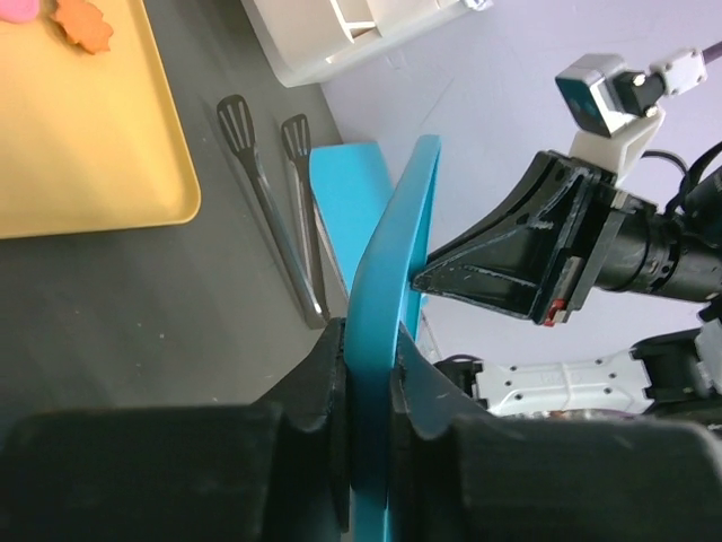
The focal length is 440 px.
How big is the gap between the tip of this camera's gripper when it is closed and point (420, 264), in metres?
0.142

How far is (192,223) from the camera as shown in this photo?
0.392 meters

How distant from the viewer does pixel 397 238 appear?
0.126m

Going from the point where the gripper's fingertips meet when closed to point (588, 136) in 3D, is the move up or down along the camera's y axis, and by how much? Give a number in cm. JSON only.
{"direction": "up", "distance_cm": 10.2}

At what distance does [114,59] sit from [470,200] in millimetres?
583

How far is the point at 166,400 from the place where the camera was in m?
0.325

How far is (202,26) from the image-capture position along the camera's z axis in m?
0.474

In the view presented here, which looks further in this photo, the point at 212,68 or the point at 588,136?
the point at 212,68

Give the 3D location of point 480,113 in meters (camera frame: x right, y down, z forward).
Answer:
(0.185, -0.259, 0.718)

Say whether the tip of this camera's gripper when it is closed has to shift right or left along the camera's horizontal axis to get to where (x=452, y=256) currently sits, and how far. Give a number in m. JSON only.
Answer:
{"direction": "right", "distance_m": 0.053}

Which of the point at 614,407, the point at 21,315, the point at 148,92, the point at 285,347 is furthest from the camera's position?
the point at 614,407

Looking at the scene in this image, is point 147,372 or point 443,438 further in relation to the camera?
point 147,372

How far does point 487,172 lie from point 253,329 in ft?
1.662

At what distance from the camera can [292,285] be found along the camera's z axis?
515mm

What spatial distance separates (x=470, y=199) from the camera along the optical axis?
78.3 cm

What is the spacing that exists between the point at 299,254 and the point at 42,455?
0.515m

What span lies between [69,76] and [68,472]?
0.375 m

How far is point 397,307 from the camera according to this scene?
0.106 metres

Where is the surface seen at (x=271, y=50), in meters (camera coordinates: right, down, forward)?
(-0.126, -0.292, 0.577)

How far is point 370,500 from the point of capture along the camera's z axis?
10.6cm

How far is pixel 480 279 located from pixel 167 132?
0.298 metres

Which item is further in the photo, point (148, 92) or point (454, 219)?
point (454, 219)

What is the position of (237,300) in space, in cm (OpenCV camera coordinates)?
(-12.4, 2.8, 42.2)

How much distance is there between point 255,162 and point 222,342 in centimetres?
19.8

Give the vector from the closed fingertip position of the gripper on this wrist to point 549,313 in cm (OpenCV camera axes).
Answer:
(11.4, 0.7, 12.6)

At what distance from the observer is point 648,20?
0.608m

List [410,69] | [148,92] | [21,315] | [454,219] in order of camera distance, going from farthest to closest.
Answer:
[454,219]
[410,69]
[148,92]
[21,315]
